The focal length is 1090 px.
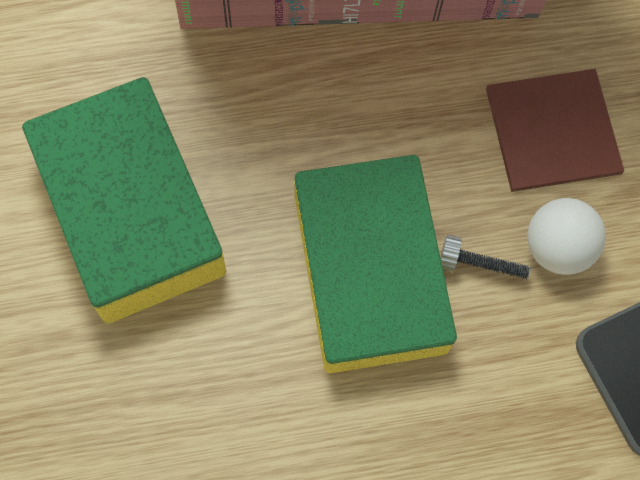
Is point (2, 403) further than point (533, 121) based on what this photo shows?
No

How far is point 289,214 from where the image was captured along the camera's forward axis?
590mm

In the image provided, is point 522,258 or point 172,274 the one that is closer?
point 172,274

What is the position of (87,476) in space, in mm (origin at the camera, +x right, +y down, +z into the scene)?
(-116, 118, 544)

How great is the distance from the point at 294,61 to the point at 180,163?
0.345 feet

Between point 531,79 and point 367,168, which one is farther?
point 531,79

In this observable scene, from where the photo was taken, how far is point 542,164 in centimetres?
59.7

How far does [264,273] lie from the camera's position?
1.900 ft

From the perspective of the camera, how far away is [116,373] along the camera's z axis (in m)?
0.561

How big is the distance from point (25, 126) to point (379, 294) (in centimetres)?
20.0

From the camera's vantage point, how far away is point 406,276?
548mm

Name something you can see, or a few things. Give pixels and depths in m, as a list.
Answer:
- sponge (124,200): 0.548 m
- ball (566,236): 0.549 m

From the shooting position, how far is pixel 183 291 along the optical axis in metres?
0.570

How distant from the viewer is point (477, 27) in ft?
2.059

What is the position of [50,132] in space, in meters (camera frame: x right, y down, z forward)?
(-0.138, -0.055, 0.558)

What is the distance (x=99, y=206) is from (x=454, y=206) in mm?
189

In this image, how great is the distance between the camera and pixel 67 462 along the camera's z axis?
0.546 m

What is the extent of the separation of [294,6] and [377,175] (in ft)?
0.369
